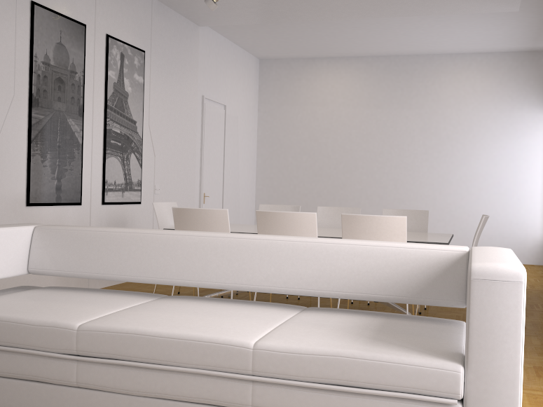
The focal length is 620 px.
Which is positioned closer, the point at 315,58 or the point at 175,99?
the point at 175,99

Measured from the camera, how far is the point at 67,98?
234 inches

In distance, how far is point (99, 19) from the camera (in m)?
6.40

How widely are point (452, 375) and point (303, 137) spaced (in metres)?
9.35

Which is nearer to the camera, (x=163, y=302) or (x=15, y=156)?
(x=163, y=302)

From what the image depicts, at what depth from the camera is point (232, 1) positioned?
7438 millimetres

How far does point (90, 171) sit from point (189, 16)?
2886mm

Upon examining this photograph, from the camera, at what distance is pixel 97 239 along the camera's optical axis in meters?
3.24

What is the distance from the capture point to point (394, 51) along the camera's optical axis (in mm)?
10427

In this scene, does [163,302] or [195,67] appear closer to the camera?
[163,302]

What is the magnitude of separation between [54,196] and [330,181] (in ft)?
20.1

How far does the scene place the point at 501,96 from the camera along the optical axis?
1017 cm

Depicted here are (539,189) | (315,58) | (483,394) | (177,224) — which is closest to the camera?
(483,394)

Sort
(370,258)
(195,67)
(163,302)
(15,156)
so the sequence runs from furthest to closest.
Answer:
1. (195,67)
2. (15,156)
3. (163,302)
4. (370,258)

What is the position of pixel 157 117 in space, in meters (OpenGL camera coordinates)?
(-1.38, 1.05, -7.63)

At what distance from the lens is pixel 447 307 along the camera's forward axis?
594 centimetres

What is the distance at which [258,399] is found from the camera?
7.49ft

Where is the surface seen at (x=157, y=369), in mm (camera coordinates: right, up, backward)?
(-437, -641, -2418)

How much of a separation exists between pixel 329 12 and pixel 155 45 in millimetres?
2172

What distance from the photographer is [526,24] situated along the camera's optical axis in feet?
27.8

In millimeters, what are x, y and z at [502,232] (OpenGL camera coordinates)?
(3840, -477, -10180)

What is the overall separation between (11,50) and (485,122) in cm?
761

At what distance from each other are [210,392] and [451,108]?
29.6ft
